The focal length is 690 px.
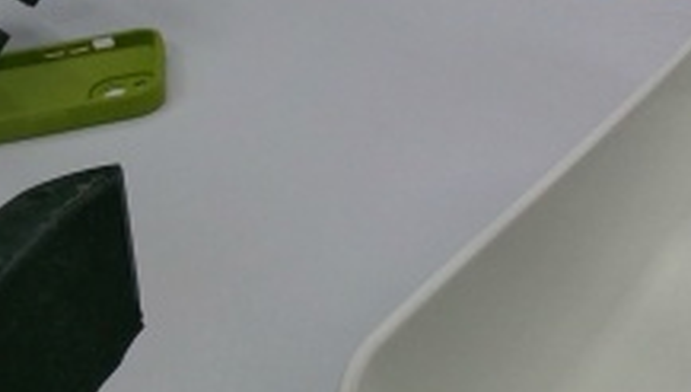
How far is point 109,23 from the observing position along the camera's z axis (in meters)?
0.441

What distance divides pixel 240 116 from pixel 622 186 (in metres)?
0.210

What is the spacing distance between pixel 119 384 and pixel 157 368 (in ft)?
0.041

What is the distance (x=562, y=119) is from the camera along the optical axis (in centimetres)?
31.8

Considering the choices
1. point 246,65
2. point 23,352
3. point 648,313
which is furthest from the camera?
point 246,65

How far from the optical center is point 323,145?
323 mm

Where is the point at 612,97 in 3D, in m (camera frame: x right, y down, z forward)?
(0.131, -0.048, 0.327)

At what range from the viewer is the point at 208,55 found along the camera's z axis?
0.399 meters

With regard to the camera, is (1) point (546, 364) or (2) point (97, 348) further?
(1) point (546, 364)

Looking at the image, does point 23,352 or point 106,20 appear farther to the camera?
point 106,20

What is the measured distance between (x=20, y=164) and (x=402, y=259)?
7.55 inches

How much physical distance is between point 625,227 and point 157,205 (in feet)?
0.628

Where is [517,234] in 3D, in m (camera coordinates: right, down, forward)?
(0.037, 0.008, 0.145)

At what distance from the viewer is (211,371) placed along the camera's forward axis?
236 mm

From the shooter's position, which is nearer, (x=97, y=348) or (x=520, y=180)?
(x=97, y=348)

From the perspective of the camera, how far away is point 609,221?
0.189 m

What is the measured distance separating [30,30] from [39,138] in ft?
0.429

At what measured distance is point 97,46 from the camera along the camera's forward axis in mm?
406

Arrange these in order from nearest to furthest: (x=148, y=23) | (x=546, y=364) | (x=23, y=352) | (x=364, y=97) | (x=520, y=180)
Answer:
(x=23, y=352) < (x=546, y=364) < (x=520, y=180) < (x=364, y=97) < (x=148, y=23)

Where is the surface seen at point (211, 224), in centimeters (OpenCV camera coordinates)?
(-5.4, 1.1, 29.1)

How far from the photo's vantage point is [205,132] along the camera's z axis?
0.342 m

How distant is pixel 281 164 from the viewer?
1.038 feet

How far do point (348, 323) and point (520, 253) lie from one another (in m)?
0.104
